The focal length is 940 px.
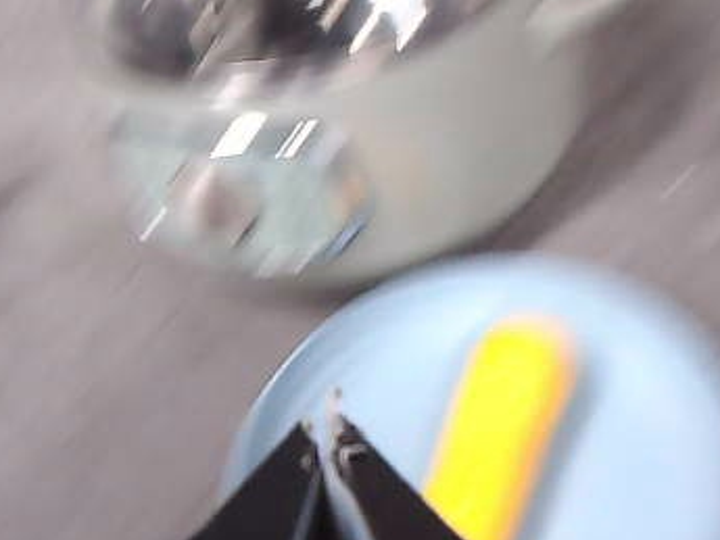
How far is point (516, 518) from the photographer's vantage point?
0.353 metres

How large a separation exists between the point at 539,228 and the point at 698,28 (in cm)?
17.4

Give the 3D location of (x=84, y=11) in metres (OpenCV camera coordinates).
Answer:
(-0.131, -0.123, 0.443)

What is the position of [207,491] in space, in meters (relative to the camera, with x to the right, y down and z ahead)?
(-0.066, 0.097, 0.409)

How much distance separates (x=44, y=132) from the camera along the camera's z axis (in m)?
0.616

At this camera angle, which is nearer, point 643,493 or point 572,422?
point 643,493

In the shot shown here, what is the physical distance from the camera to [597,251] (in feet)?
1.491

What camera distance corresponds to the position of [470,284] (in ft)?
1.407

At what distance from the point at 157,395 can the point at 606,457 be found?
0.684ft

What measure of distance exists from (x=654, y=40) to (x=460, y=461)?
31.1 cm

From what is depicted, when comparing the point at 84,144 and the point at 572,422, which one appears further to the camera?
the point at 84,144

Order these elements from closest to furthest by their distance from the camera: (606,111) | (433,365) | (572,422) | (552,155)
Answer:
(572,422) < (433,365) < (552,155) < (606,111)

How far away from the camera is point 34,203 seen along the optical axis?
1.865ft

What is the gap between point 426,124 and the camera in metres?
0.387

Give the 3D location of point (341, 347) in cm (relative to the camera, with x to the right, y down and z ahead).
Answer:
(-0.9, 3.5, 42.5)

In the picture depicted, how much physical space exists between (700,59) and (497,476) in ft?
0.976

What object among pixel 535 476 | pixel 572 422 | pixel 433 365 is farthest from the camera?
pixel 433 365

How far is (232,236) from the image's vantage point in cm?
41.2

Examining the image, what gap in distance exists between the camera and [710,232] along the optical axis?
44.7cm

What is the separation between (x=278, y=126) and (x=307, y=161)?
0.74 inches

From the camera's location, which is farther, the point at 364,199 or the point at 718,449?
the point at 364,199

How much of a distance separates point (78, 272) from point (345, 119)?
0.712 ft

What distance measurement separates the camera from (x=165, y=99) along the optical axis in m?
0.385
